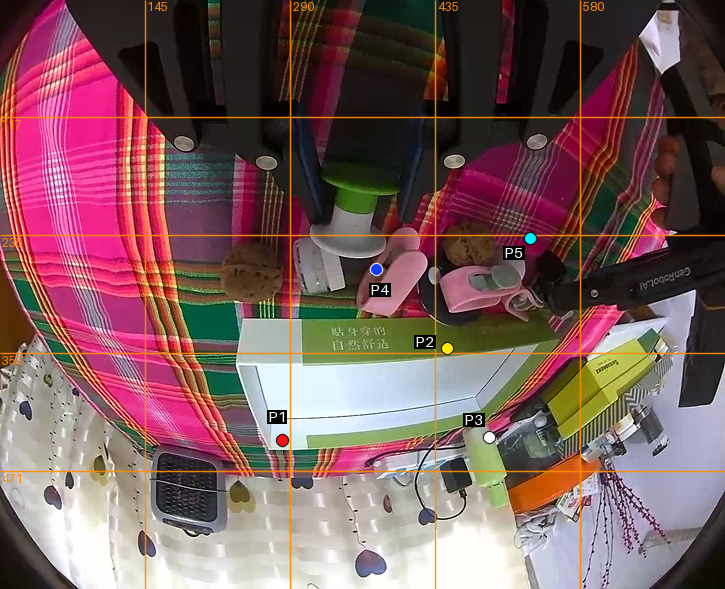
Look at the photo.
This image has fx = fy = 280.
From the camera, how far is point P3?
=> 36.5 centimeters from the camera.
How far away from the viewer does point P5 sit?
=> It's 16.4 centimeters away.
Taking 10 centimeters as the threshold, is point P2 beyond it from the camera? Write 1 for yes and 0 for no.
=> 1
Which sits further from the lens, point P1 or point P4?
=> Farther: point P1
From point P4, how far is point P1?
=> approx 19.6 centimeters
